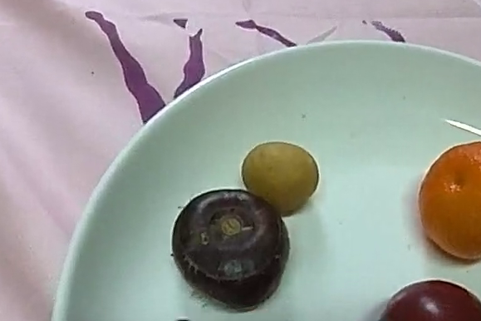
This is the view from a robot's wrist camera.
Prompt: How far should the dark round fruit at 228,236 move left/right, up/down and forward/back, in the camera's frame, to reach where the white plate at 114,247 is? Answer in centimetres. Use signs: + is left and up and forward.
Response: (+3.9, -0.4, -0.6)

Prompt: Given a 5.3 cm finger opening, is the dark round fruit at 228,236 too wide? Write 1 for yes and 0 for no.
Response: 0

